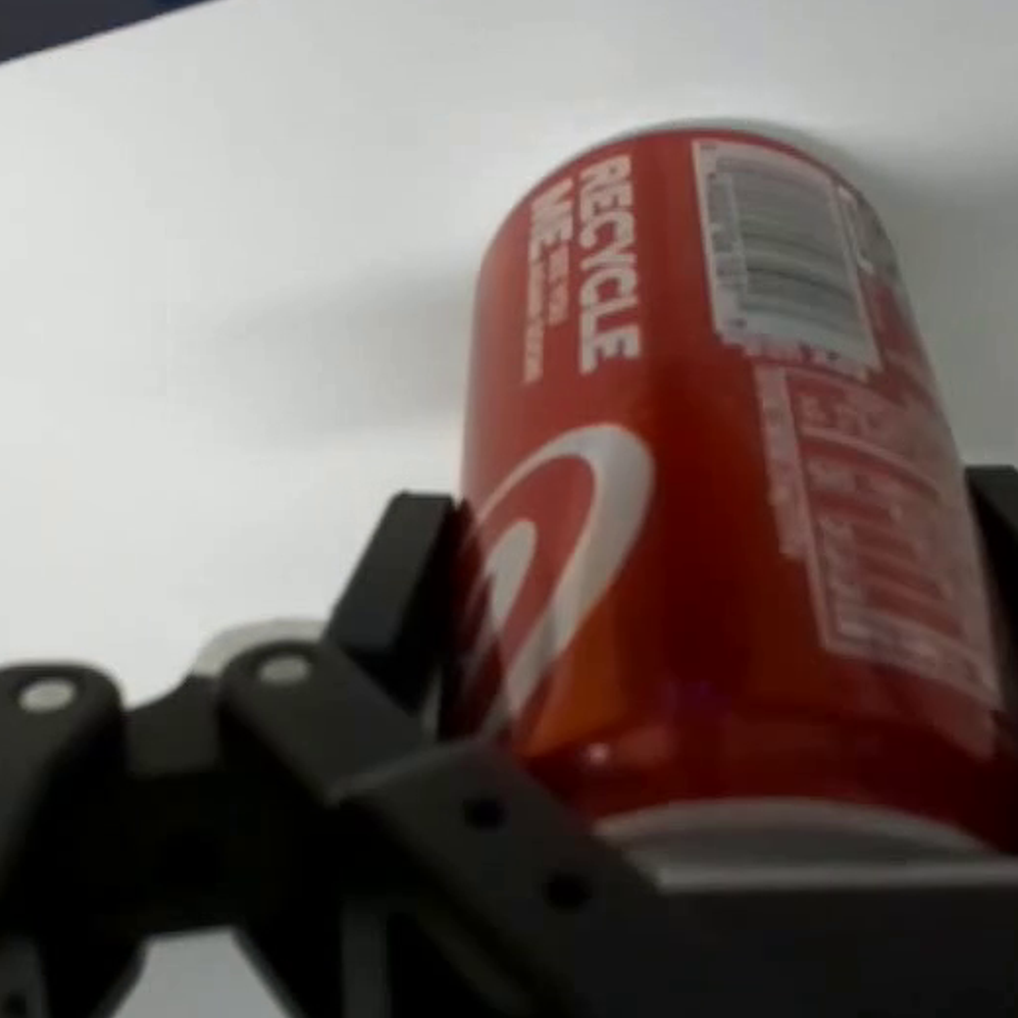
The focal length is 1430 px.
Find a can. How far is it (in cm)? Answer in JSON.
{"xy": [736, 663], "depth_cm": 12.0}
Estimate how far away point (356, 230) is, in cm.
19.1
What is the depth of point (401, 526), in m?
0.154
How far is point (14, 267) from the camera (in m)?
0.197
